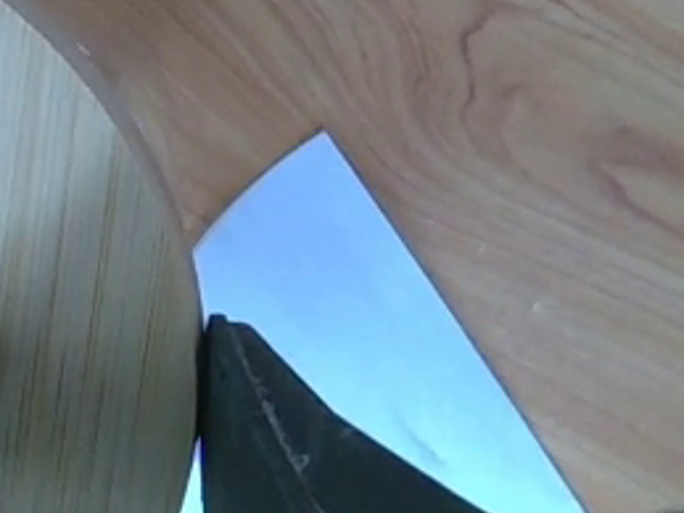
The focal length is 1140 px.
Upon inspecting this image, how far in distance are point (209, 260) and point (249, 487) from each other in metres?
0.189

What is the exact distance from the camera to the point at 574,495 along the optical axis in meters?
0.297

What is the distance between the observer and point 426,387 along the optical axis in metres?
0.287

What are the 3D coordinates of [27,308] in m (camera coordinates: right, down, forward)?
(-0.037, 0.006, 0.132)

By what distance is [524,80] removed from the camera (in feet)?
0.897

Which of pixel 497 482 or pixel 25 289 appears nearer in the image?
pixel 25 289

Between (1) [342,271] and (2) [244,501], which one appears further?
(1) [342,271]

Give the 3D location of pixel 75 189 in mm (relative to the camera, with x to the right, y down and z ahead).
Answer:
(-31, -8, 129)

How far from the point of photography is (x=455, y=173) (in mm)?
278

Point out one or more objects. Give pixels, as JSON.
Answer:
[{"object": "ring", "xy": [62, 347]}]

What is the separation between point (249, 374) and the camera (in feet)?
0.392

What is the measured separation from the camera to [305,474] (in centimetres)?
9.3

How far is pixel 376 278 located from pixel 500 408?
0.141ft

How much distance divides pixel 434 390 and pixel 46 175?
6.81 inches

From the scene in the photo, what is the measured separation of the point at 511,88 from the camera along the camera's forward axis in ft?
0.898

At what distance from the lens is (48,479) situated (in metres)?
0.137

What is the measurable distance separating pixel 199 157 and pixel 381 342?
0.062 m

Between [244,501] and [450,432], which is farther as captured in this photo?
[450,432]
